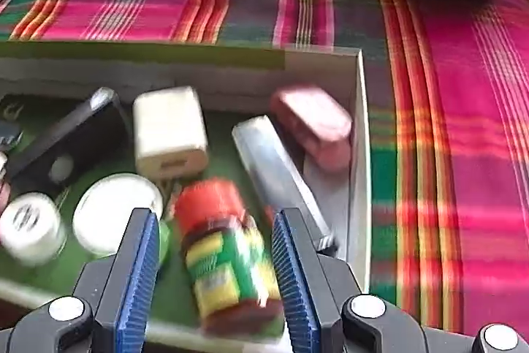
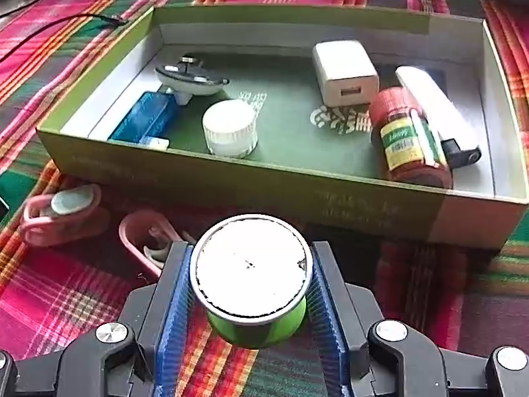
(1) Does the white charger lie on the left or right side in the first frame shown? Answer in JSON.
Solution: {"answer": "left"}
